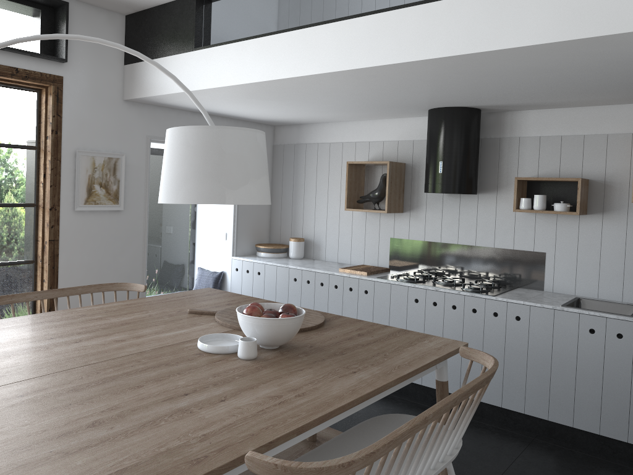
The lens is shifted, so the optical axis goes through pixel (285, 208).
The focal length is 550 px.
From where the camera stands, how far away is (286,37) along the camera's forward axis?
11.1 feet

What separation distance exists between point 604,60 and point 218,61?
2.33 meters

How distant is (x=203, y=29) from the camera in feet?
13.1

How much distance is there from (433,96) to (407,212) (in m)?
1.38

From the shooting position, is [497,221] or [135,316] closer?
[135,316]

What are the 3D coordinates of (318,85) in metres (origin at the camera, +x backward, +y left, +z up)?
(-3.60, -0.22, 0.81)

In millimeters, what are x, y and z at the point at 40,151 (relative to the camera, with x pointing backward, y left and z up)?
(-4156, 1862, 433)

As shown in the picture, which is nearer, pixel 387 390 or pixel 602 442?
pixel 387 390

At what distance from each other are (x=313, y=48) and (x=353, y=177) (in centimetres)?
200

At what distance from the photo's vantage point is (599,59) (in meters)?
2.66

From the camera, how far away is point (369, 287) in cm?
455

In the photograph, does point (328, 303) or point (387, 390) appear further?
point (328, 303)

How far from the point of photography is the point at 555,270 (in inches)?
164

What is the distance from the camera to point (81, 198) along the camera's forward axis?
428cm

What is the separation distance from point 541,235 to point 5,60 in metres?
4.15

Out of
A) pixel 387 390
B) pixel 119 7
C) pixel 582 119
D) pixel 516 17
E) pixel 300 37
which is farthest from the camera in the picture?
pixel 119 7

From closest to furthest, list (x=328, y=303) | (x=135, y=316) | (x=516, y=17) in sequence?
(x=516, y=17) < (x=135, y=316) < (x=328, y=303)

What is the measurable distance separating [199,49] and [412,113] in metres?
1.90

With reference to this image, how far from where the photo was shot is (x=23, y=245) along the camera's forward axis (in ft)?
13.5

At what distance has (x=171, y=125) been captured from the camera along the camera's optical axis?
493cm

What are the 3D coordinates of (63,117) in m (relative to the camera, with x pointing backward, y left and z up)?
(-4.15, 1.68, 0.69)

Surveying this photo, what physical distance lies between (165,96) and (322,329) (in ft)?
7.85

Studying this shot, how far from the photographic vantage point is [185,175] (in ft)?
6.58
